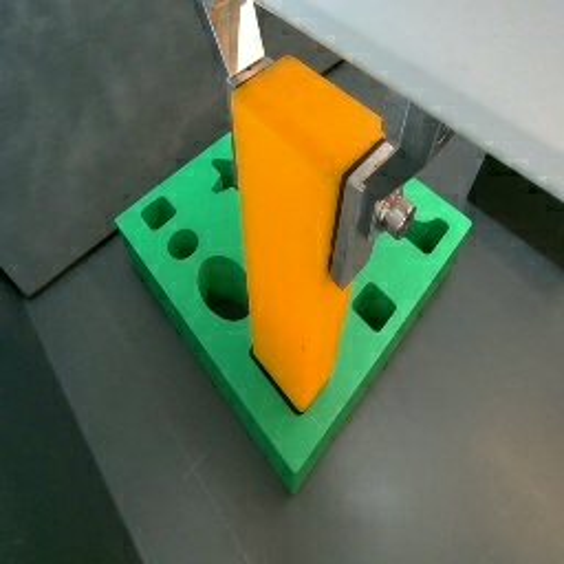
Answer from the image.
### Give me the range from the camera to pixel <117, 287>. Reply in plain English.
13.2 inches, roughly.

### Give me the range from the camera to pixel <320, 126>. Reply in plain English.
4.7 inches, roughly.

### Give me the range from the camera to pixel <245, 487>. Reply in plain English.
9.9 inches, roughly.

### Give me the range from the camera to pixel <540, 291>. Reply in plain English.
12.9 inches, roughly.

